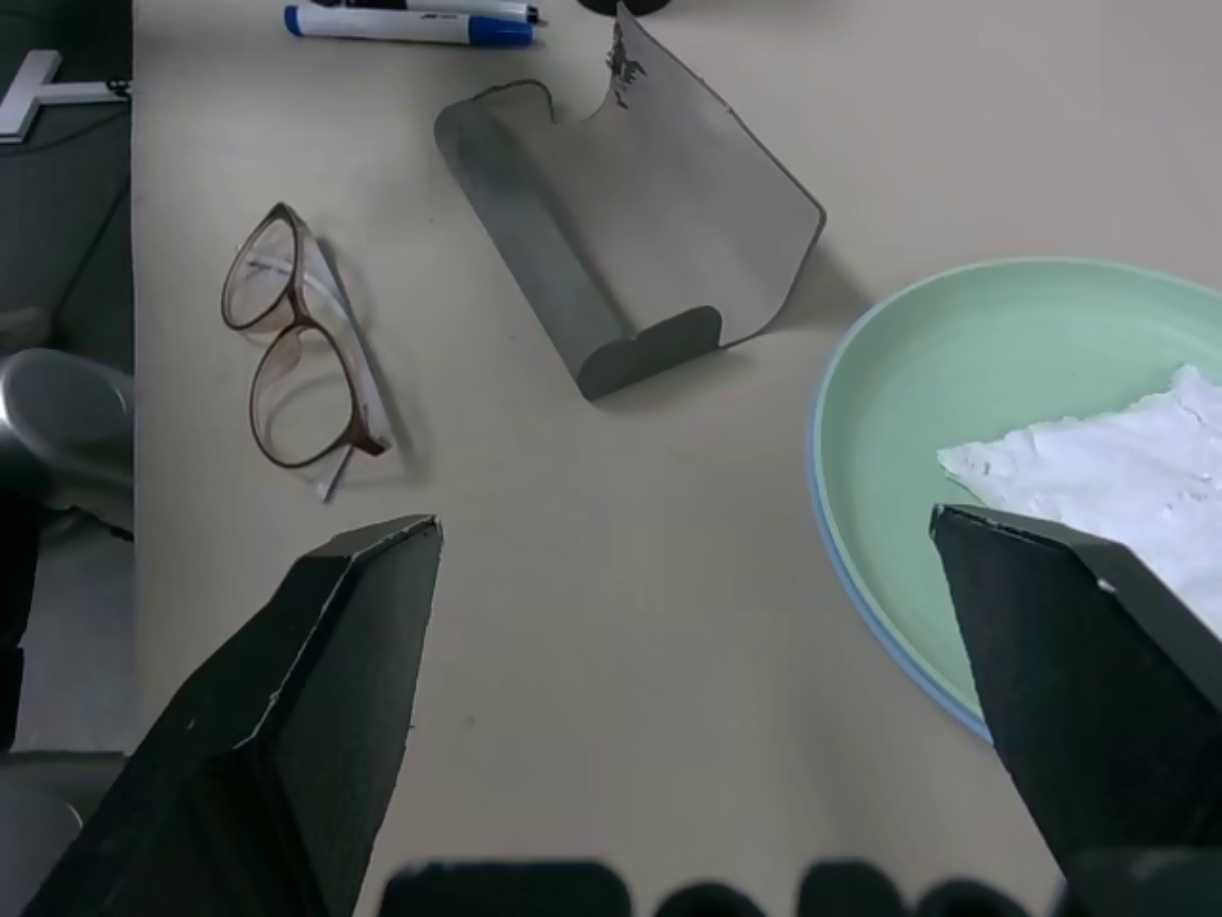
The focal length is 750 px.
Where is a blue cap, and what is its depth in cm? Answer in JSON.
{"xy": [485, 29], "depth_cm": 34.4}
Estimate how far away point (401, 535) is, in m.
0.088
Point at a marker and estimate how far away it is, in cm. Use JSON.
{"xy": [384, 29], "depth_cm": 35.1}
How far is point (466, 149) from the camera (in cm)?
28.7
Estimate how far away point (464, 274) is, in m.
0.281
